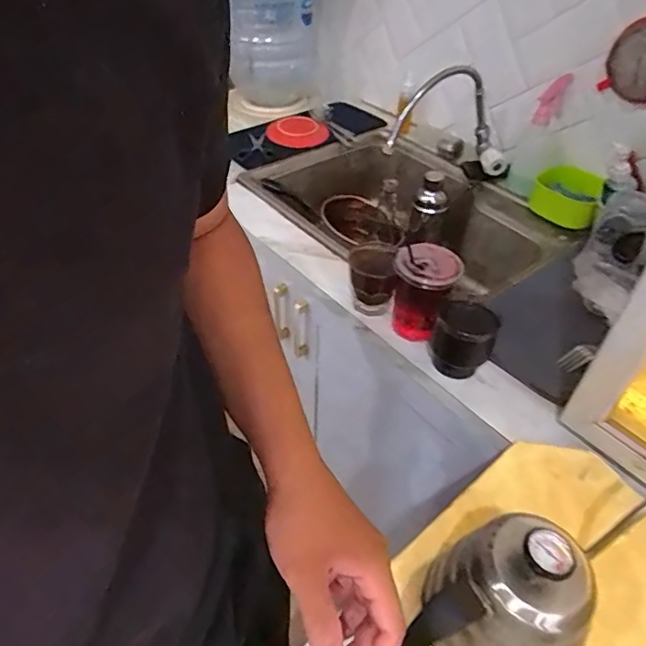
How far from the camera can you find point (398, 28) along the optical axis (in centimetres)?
115.6

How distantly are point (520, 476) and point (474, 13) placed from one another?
0.88m

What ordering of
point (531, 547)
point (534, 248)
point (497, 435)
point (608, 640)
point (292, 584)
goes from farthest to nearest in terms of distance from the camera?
point (534, 248) → point (497, 435) → point (608, 640) → point (531, 547) → point (292, 584)

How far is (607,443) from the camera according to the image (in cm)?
58.2

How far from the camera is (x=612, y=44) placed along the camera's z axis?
795 mm

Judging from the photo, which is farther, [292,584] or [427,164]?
[427,164]

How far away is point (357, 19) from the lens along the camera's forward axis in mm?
1214

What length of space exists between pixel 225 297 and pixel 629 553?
1.525 ft

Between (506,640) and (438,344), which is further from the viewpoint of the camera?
(438,344)

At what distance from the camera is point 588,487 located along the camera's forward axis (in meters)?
0.57

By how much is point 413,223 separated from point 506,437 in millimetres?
572

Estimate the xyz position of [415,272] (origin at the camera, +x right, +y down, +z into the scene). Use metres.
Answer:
(0.118, -0.065, 0.650)

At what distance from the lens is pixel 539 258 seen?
881 mm

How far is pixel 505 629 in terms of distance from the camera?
395 millimetres

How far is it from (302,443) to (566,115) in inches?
34.94

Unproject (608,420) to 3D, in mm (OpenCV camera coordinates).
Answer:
(321, 108, 585)

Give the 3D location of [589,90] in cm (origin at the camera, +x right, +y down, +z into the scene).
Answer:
(47.0, -41.1, 89.0)

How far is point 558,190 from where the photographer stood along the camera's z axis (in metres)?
0.95

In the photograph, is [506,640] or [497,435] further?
[497,435]

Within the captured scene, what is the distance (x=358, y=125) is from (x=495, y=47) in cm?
40.1

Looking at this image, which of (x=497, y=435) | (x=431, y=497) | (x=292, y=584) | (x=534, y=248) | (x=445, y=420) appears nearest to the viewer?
(x=292, y=584)

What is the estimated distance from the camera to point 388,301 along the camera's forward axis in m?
0.74
